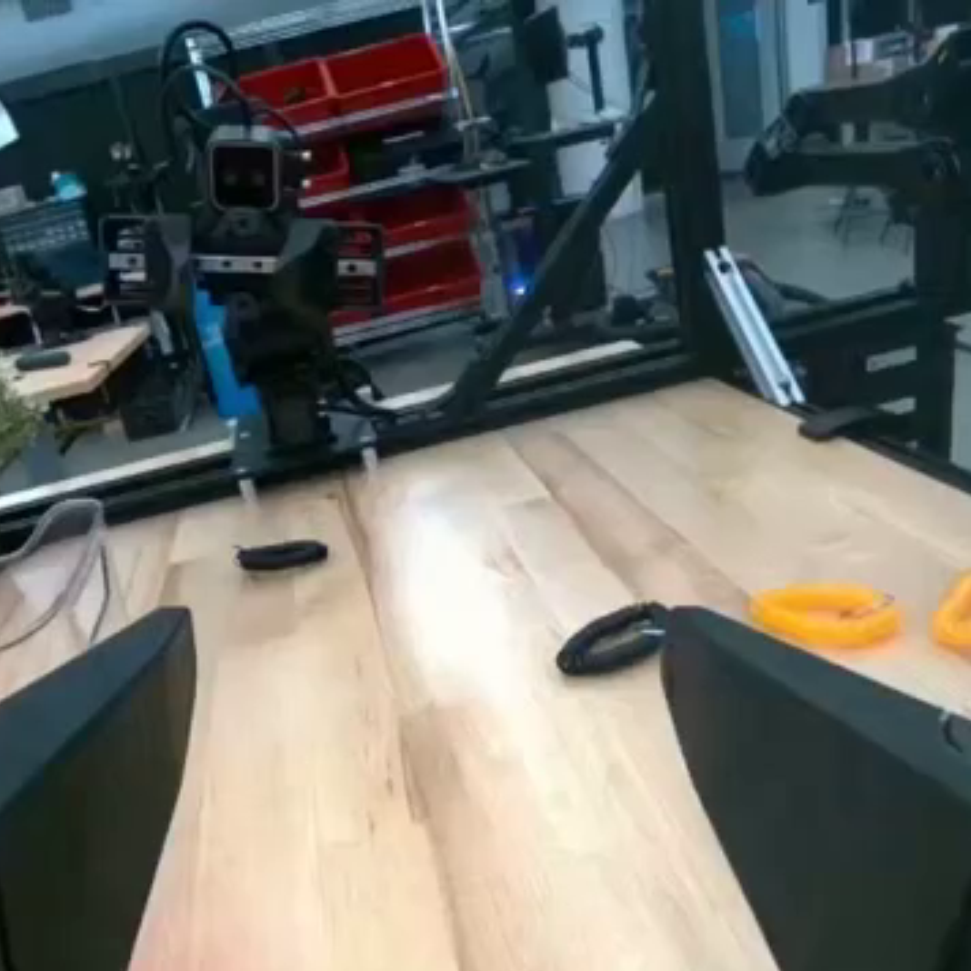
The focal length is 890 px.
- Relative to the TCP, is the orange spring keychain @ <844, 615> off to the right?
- yes
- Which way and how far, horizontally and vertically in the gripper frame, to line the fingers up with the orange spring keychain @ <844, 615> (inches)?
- Right 8.5 in, down 5.3 in.
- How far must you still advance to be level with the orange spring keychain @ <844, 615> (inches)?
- Roughly 10.7 in.
